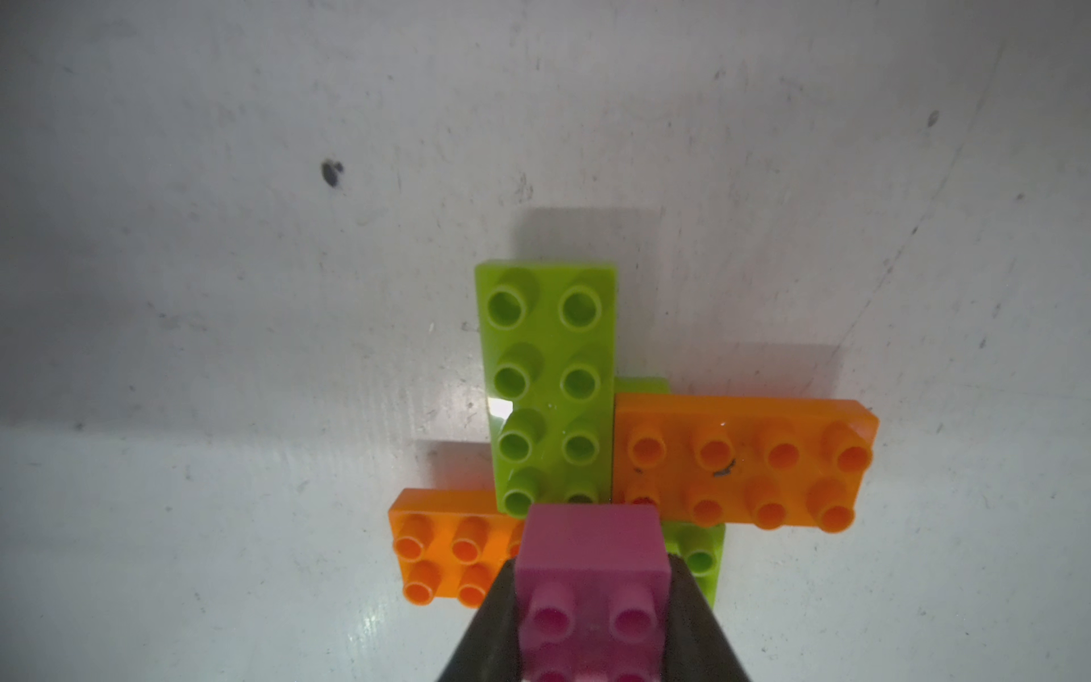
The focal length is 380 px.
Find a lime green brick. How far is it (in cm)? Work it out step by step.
Pixel: (550, 383)
Opposite edges: (486, 390), (615, 390)
Apparent span = 615 - 486 = 129 px
Physical span ≈ 3.2 cm
Depth = focal length * physical span / apparent span = 380 * 3.2 / 129 = 9.4 cm
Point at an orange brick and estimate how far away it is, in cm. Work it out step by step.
Pixel: (743, 460)
Opposite edges: (614, 461), (867, 469)
Apparent span = sqrt((867 - 614)^2 + (469 - 461)^2) = 253 px
Physical span ≈ 6.2 cm
Depth = focal length * physical span / apparent span = 380 * 6.2 / 253 = 9.3 cm
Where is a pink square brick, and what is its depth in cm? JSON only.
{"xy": [590, 555], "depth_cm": 8.1}
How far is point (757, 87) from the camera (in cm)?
8.8
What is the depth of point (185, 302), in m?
0.111
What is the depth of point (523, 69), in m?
0.089
